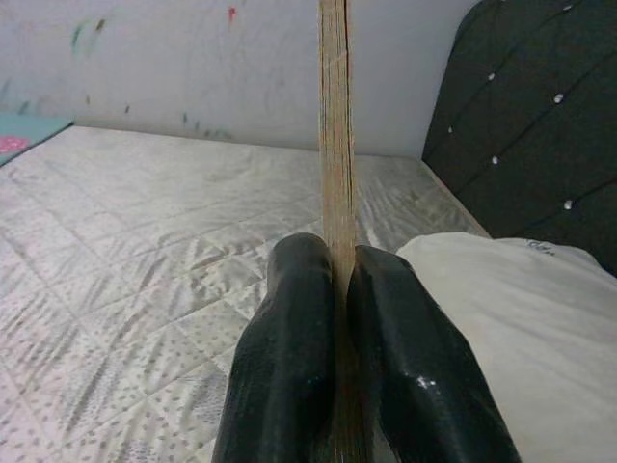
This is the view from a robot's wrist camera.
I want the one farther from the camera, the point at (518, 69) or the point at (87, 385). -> point at (518, 69)
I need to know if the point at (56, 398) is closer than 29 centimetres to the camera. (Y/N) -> N
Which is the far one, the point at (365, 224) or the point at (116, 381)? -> point at (365, 224)
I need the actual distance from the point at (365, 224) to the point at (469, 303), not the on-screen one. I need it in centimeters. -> 42.4
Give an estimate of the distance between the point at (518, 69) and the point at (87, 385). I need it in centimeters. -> 106.3
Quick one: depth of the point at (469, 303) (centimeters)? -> 57.1
